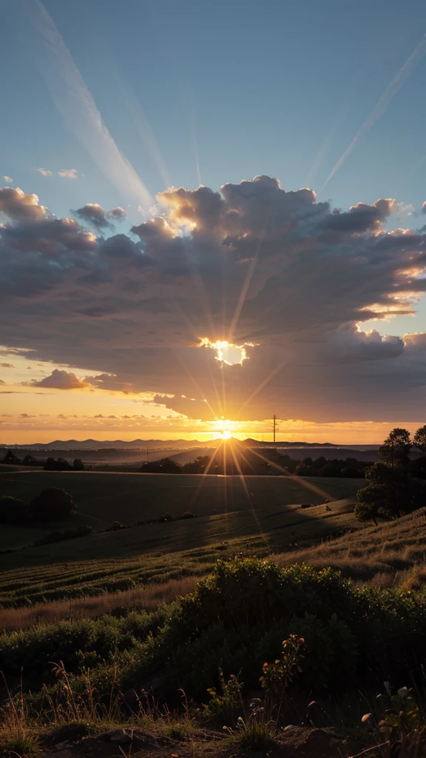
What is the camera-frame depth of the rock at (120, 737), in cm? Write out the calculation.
Edge pixels: (106, 739), (131, 735)
True size across the line of sight ≈ 21.9 cm
Size in pixels = sqrt((131 - 106)^2 + (739 - 735)^2) = 25 px
Focal length ≈ 550 px
Distance from the camera = focal length * true size / size in pixels = 550 * 21.9 / 25 = 481.8 cm
